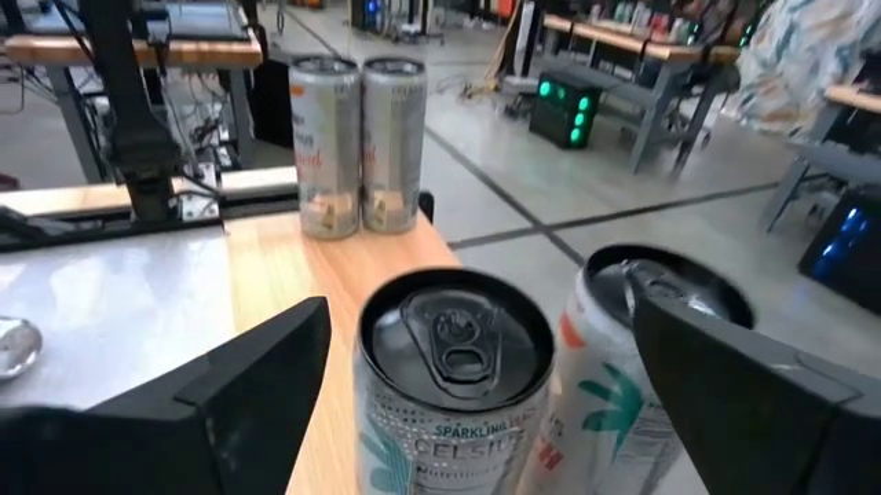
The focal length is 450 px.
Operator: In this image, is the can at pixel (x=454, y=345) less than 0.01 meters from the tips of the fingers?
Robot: No
